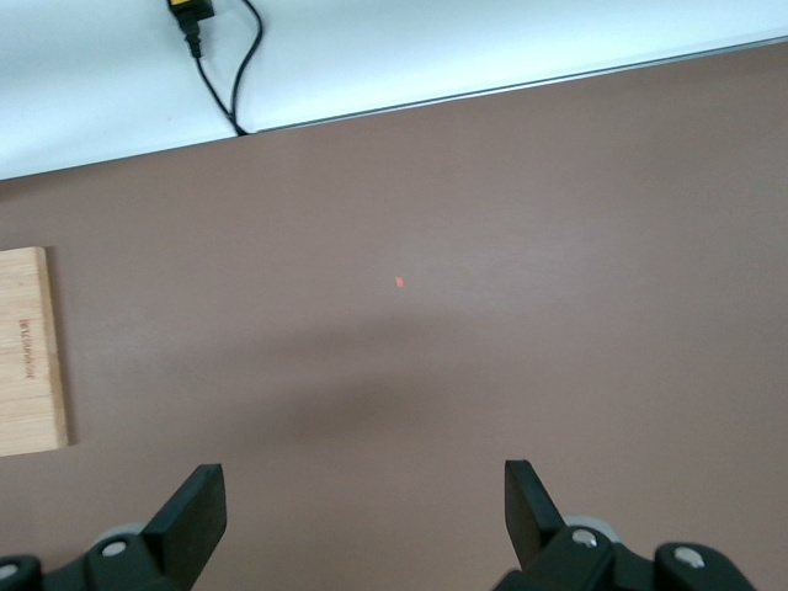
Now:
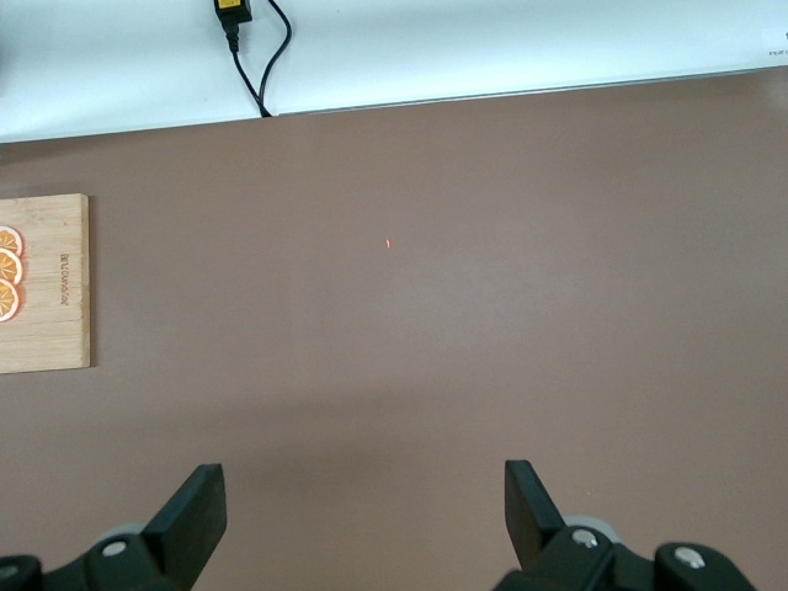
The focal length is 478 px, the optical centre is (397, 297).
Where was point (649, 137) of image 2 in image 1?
[715, 124]
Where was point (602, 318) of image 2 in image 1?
[665, 354]
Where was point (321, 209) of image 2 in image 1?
[318, 244]
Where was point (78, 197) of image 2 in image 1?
[32, 251]
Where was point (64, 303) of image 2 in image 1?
[30, 377]
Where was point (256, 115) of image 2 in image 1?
[231, 133]
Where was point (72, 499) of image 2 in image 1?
out of view
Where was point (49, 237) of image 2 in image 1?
[5, 300]
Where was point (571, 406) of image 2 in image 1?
[632, 462]
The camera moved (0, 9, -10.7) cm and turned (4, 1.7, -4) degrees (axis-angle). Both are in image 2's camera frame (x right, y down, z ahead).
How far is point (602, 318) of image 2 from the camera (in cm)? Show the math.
In image 1: (665, 354)
Lens distortion: small
With the camera's turn undone = (665, 354) rotated by (-4, -1.7, 4) degrees = (644, 405)
Disparity in y = 405 - 318 = 87 px
Pixels from centre = 405 - 297 = 108 px
Depth = (focal length × move down - pixels from centre × move ahead) / disparity = (478 × 9 - 108 × (-10.7)) / 87 = (4302 - (-1155.6)) / 87 = 5457.6 / 87 = 62.7 cm
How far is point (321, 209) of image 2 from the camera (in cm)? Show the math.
In image 1: (318, 244)
Lens distortion: small
With the camera's turn undone = (318, 244) rotated by (-4, -1.7, 4) degrees = (307, 271)
Disparity in y = 271 - 209 = 62 px
Pixels from centre = 271 - 297 = -26 px
Depth = (focal length × move down - pixels from centre × move ahead) / disparity = (478 × 9 - (-26) × (-10.7)) / 62 = (4302 - 278.2) / 62 = 4023.8 / 62 = 64.9 cm
